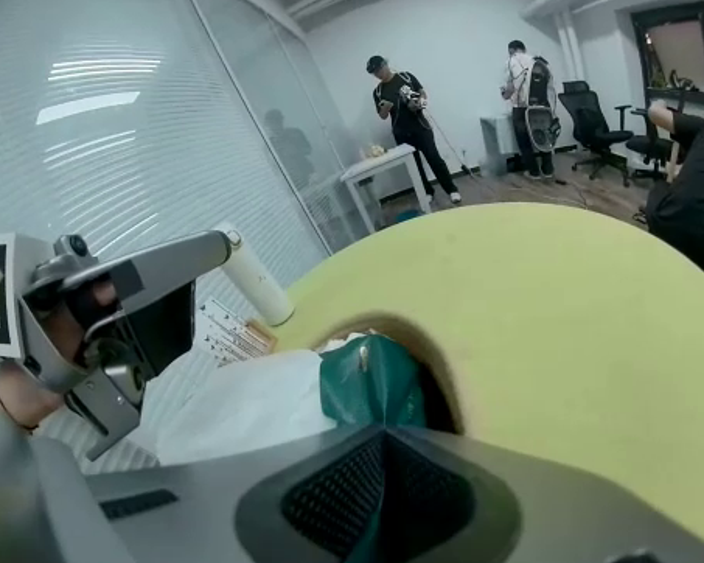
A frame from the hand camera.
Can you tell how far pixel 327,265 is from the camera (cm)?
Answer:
58.3 cm, roughly.
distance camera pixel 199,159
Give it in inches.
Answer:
About 26.1 in.
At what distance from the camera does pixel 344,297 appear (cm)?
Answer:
About 42.1 cm from the camera.
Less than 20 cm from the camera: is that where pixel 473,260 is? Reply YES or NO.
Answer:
NO
